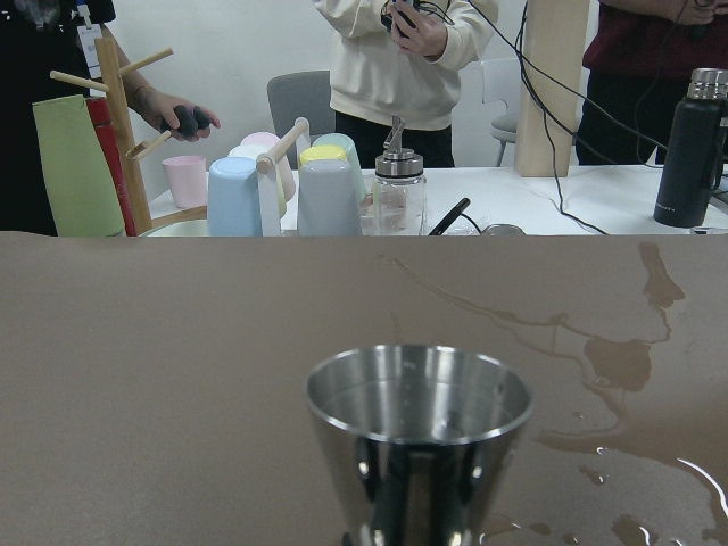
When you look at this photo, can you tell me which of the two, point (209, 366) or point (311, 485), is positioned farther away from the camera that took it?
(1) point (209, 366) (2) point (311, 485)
1
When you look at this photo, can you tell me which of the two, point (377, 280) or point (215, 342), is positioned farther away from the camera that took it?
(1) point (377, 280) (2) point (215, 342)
1
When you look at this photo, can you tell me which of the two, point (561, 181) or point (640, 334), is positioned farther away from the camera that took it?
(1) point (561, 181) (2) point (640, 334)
1
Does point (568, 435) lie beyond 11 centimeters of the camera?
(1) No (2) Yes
2
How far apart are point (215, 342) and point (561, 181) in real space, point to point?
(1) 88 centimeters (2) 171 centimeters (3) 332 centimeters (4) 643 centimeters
1
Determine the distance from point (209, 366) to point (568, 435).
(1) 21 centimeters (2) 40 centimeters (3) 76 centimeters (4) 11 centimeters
1
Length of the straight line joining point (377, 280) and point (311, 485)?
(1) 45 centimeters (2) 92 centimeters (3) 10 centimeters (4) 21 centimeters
4
